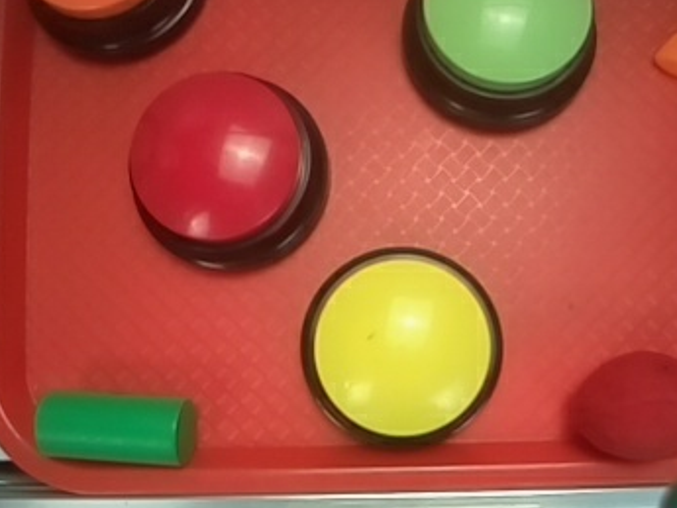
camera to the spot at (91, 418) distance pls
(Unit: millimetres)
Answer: Its depth is about 272 mm.
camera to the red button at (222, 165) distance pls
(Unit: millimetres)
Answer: Its depth is about 266 mm.
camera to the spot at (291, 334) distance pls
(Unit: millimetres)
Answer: Its depth is about 292 mm.
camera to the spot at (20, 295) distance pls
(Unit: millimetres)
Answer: Its depth is about 306 mm.
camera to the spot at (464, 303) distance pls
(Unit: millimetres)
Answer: Its depth is about 254 mm.
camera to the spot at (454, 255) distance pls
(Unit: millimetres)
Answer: Its depth is about 290 mm.
